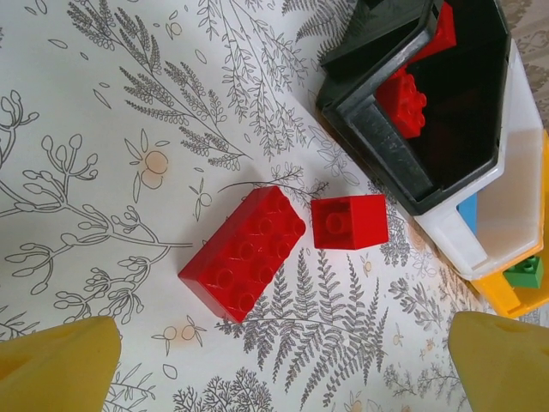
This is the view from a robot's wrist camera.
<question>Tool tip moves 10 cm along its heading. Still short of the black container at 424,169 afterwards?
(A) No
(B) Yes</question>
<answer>B</answer>
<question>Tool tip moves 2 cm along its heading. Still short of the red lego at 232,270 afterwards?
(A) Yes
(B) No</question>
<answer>A</answer>
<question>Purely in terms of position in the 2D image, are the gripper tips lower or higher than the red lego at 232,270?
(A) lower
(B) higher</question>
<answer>A</answer>
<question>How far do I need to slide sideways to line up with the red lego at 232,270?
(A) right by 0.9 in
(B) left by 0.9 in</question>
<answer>B</answer>
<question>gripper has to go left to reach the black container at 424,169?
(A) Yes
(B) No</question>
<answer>B</answer>
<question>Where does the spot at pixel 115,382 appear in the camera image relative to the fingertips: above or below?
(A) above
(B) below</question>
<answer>B</answer>
